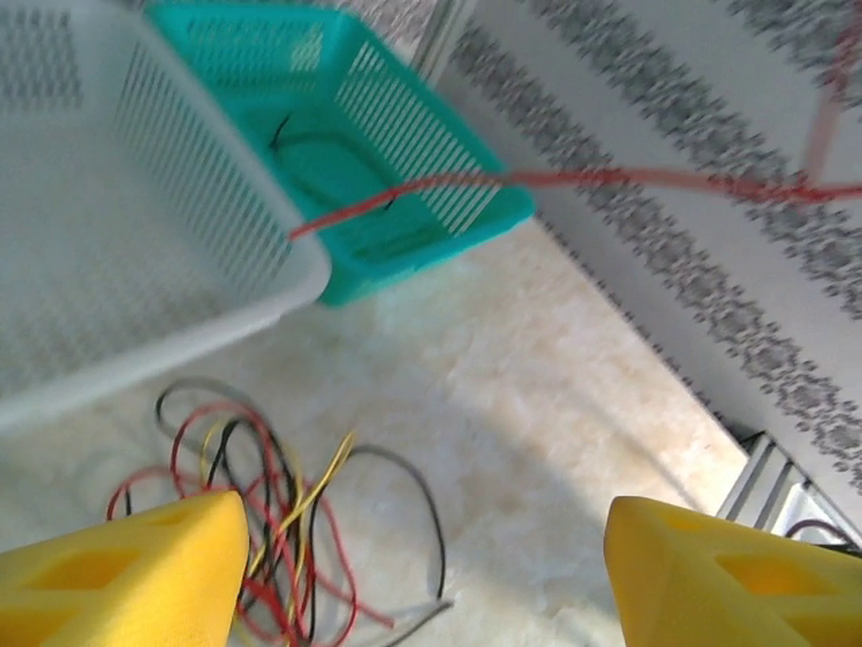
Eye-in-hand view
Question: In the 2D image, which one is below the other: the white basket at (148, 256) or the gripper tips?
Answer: The gripper tips.

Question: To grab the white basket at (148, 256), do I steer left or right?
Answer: Left.

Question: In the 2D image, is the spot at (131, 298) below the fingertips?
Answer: No.

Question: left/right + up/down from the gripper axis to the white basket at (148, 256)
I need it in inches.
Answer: 9.1 inches left, 2.7 inches down.

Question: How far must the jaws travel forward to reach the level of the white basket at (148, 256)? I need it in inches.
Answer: About 13.8 inches.

